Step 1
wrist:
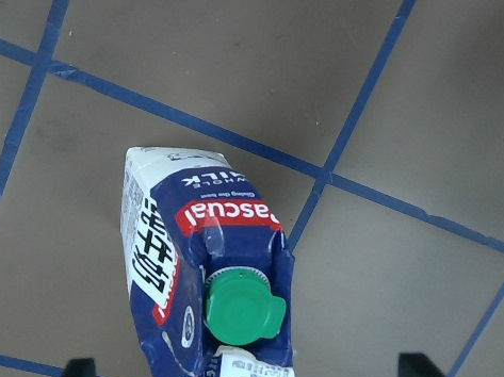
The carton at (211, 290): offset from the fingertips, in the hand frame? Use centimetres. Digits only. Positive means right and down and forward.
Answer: (-1.0, -0.9, 5.1)
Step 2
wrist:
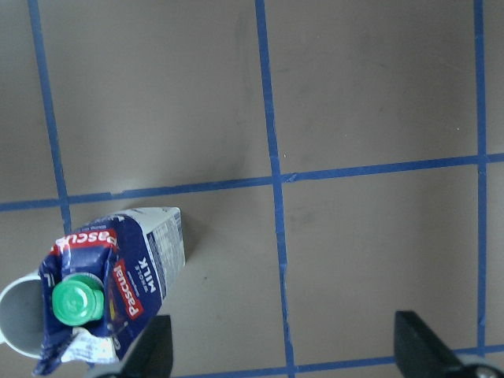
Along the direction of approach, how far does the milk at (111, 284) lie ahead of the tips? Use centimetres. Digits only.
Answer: 8.6
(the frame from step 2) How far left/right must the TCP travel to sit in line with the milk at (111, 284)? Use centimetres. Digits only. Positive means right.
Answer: -10.8
